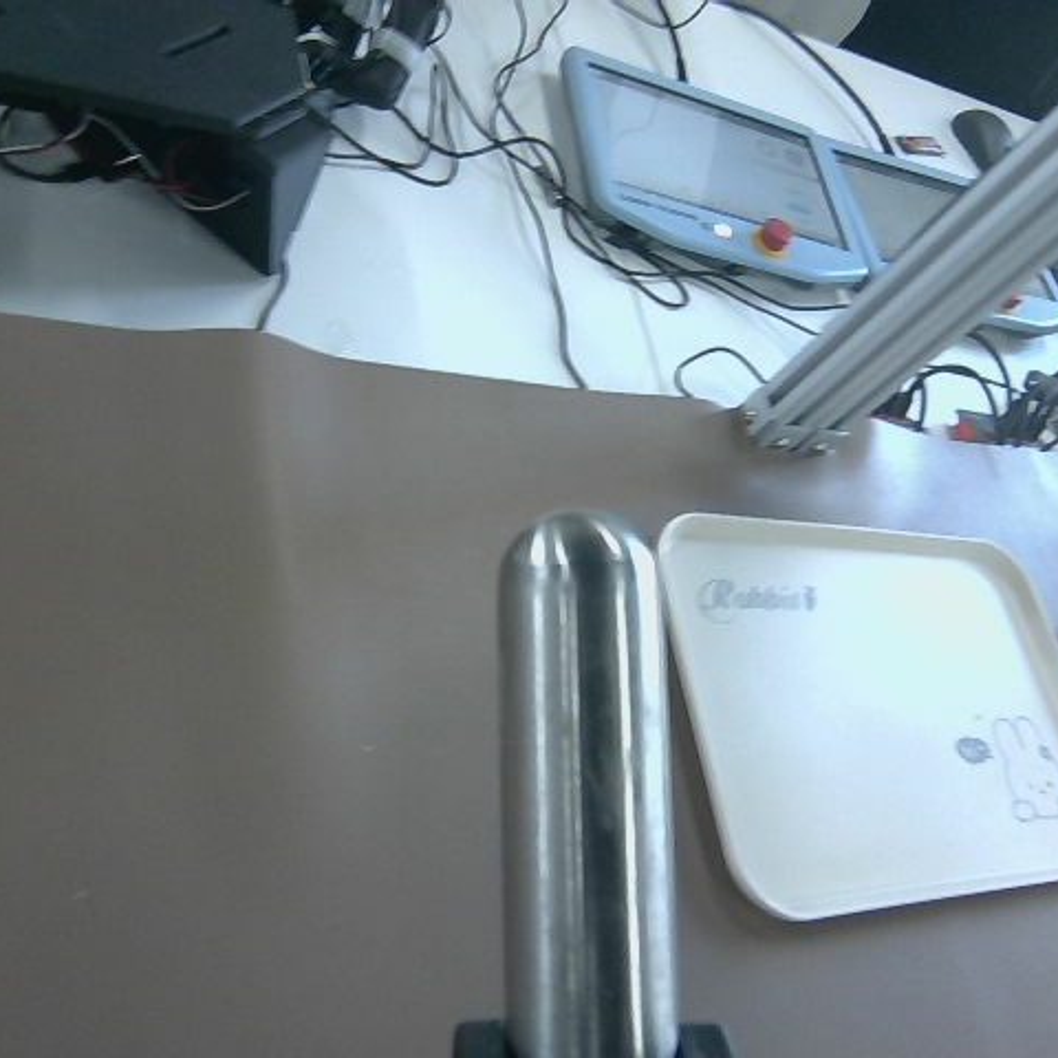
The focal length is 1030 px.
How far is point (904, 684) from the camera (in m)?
0.60
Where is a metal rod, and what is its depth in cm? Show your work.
Pixel: (589, 920)
Opposite edges: (503, 788), (668, 782)
Size in the image = √((668 − 503)² + (788 − 782)²) = 165 px
True size ≈ 2.0 cm
Depth = focal length × true size ÷ size in the image = 1030 × 2.0 ÷ 165 = 12.5 cm
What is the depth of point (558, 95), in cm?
93.0
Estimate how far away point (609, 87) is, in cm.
92.8
